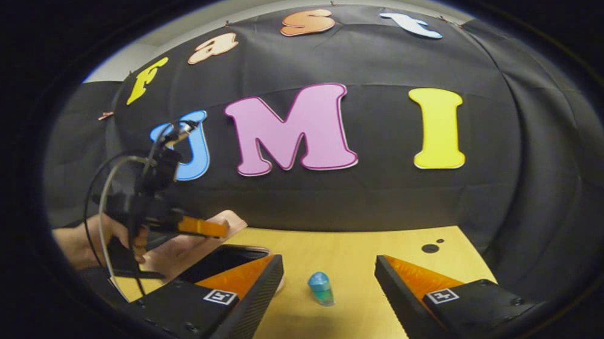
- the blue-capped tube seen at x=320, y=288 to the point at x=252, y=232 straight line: 522 mm.
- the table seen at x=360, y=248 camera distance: 476 mm.
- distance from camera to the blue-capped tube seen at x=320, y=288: 245 mm.
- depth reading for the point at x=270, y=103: 487 mm.
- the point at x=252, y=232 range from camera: 703 mm.
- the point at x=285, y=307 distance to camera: 280 mm.
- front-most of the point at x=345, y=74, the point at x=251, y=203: The point at x=345, y=74.
